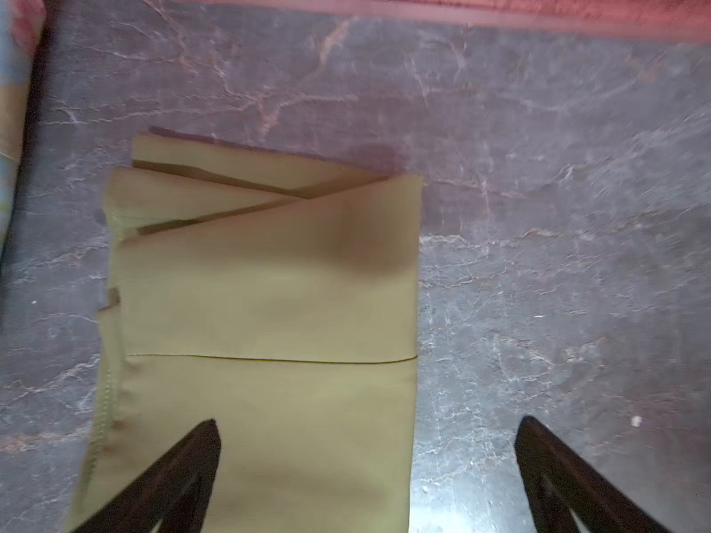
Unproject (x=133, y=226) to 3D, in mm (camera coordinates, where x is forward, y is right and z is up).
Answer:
(201, -143, 25)

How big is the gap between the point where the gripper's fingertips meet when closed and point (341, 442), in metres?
0.10

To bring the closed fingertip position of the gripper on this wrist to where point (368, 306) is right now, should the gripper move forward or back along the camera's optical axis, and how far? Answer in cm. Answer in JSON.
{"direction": "forward", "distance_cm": 9.2}

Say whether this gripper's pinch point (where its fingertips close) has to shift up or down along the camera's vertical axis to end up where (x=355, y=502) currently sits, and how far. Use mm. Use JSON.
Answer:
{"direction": "down", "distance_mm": 77}

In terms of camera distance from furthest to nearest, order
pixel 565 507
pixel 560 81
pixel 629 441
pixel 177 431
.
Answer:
pixel 560 81 → pixel 629 441 → pixel 177 431 → pixel 565 507

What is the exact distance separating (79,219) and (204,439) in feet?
0.70

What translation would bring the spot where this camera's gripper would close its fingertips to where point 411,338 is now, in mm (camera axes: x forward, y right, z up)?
(89, 31, 8)

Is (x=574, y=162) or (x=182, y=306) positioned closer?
(x=182, y=306)

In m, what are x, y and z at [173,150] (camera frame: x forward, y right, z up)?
(0.213, -0.126, 0.076)

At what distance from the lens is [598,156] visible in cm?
22.4

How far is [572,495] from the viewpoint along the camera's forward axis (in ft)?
0.22

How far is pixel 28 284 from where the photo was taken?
0.703 feet

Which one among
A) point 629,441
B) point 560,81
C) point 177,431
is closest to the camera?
point 177,431

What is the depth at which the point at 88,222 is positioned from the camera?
219mm

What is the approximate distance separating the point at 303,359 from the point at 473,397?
122mm

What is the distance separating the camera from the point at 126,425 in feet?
0.60

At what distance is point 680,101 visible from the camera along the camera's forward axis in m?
0.23

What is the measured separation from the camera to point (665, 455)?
0.21 meters

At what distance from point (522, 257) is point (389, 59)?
0.17 m

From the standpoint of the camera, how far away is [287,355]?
192 millimetres

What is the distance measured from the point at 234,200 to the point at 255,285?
5.6 centimetres

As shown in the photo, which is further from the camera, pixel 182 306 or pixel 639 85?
pixel 639 85

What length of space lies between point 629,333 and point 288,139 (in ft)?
0.94

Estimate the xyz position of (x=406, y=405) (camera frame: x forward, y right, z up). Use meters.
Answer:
(0.181, 0.032, -0.079)

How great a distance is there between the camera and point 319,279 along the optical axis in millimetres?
193

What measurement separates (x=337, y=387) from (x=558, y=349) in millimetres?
161
